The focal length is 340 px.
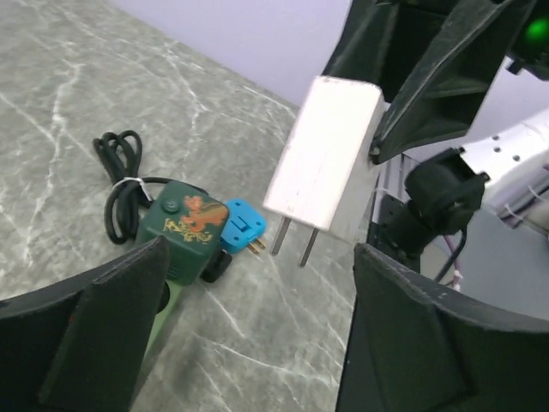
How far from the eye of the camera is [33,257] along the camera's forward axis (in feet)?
0.970

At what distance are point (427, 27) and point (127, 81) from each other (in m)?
0.487

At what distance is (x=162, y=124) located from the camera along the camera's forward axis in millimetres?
489

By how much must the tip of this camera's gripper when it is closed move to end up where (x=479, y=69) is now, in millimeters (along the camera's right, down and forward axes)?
(105, -84, 10)

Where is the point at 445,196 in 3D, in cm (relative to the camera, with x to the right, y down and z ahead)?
(20.0, -1.4, 38.8)

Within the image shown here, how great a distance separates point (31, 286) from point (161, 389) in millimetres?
140

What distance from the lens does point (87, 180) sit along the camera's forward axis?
373 millimetres

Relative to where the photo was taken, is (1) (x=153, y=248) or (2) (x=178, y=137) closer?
(1) (x=153, y=248)

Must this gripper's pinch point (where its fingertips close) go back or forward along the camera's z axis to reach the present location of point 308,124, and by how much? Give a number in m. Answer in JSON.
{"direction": "back", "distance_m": 0.026}

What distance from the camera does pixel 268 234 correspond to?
1.379ft

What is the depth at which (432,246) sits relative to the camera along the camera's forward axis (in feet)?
1.737

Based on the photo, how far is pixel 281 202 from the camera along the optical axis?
12.1 cm

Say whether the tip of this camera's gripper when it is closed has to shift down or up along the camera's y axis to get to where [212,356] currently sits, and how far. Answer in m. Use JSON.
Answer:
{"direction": "down", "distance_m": 0.114}

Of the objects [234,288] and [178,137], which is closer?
[234,288]

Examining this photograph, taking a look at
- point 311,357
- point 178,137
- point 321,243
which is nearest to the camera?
point 311,357

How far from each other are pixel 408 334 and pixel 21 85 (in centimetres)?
54.0

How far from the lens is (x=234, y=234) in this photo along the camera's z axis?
1.238ft

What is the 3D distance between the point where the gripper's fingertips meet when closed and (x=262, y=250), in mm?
253

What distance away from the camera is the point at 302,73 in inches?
26.59

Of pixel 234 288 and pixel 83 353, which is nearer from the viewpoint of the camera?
pixel 83 353

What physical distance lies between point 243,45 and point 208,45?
0.082 meters

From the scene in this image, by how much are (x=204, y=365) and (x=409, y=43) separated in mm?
283

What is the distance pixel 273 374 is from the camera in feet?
1.002

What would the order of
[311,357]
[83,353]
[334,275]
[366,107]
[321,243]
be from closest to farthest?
[83,353], [366,107], [311,357], [334,275], [321,243]

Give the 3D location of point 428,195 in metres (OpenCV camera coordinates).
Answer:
(0.187, -0.016, 0.404)

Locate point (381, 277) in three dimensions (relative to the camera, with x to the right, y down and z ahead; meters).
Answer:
(0.037, 0.024, 0.114)

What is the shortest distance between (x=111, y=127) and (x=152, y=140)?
0.054 metres
